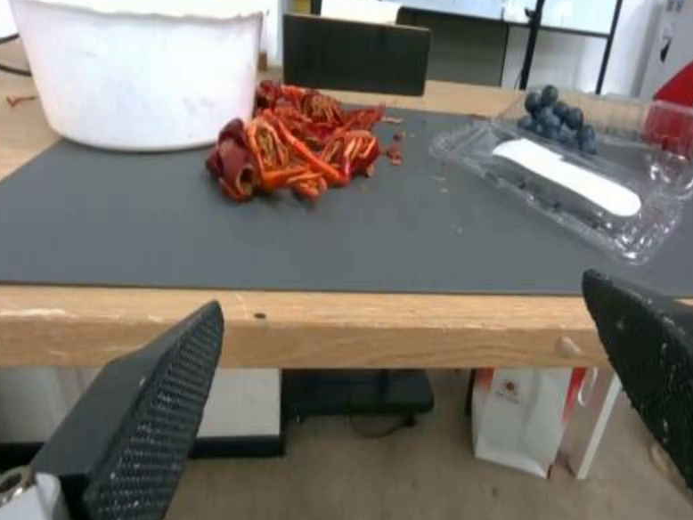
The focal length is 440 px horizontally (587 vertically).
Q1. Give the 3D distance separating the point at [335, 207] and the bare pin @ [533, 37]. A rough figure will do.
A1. no bare pin in this image

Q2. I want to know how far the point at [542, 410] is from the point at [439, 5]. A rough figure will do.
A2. 1901mm

